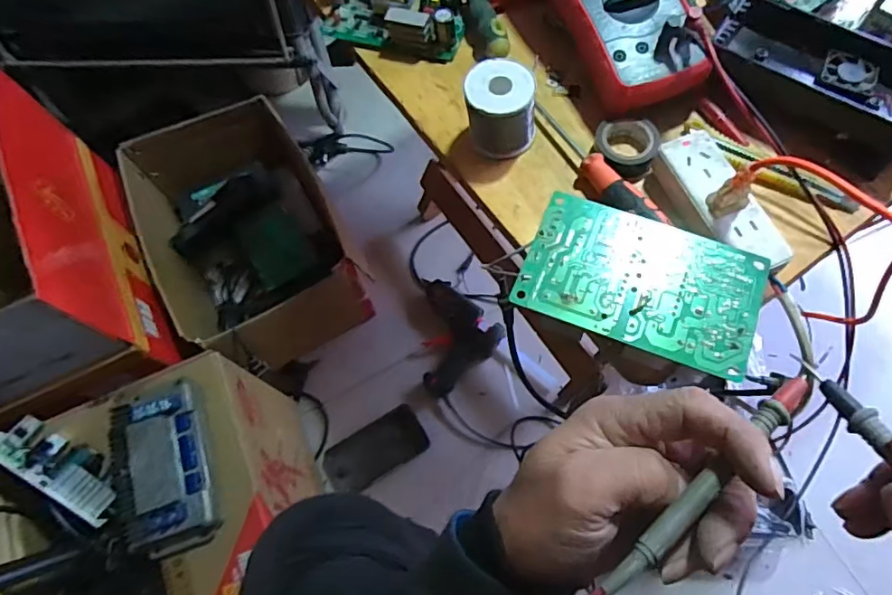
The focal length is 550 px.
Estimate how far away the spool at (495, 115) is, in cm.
42.2
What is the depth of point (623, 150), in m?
0.42
